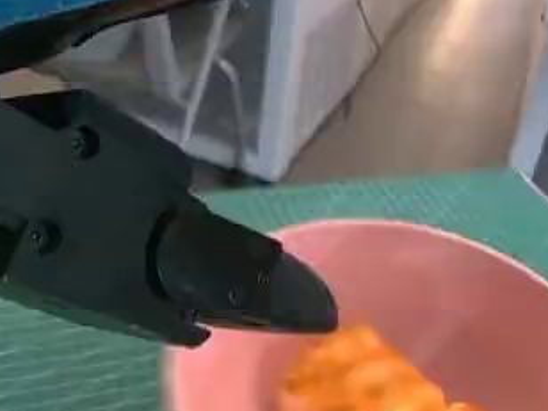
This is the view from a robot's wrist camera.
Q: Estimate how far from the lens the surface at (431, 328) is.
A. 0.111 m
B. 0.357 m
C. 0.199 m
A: B.
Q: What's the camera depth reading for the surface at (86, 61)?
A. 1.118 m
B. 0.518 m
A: A.
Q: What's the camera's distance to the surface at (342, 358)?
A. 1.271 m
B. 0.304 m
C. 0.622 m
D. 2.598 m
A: B.
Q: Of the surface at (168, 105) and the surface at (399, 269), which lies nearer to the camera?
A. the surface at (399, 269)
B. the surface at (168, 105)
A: A.
